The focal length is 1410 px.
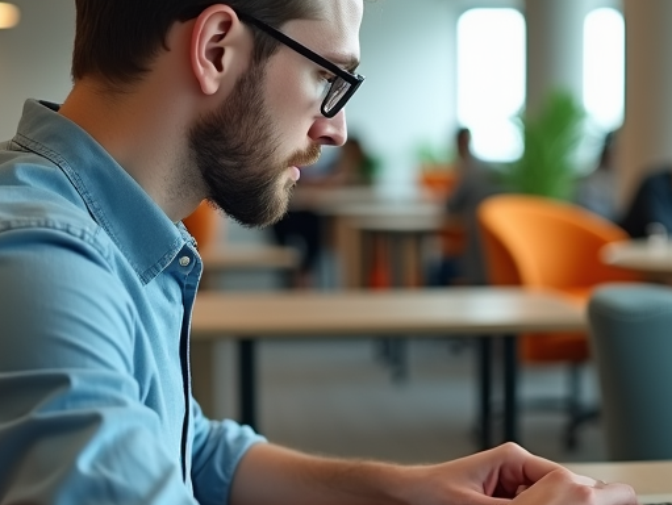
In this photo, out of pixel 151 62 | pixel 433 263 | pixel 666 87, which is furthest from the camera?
pixel 433 263

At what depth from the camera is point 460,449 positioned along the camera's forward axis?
545cm

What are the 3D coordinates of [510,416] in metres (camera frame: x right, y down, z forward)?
(0.49, 0.46, 3.95)

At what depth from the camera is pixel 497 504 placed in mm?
1259

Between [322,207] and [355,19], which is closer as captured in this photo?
[355,19]

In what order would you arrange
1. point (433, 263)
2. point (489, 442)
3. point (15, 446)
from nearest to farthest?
point (15, 446), point (489, 442), point (433, 263)

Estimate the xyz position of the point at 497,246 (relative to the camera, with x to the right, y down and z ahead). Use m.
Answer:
(0.62, -0.02, 5.34)

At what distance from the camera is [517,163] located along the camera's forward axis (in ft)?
27.2

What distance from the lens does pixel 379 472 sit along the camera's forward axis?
1.32 m

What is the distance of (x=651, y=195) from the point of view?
6.55 metres

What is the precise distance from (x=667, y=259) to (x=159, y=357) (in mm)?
3347

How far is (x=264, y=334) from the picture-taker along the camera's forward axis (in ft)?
9.77

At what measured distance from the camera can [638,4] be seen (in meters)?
7.75

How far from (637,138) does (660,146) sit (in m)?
0.17

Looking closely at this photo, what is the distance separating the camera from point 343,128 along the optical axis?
4.18 ft

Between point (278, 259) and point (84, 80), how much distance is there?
358cm

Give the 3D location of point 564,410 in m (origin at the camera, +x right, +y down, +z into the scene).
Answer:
(0.95, 0.66, 5.79)

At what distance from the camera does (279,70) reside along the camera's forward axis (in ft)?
3.83

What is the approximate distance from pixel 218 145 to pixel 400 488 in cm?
38

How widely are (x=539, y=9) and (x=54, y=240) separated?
1099 cm

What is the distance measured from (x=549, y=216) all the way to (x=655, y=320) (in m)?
3.10

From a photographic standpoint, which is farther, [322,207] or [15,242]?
[322,207]

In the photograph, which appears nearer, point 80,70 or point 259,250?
point 80,70
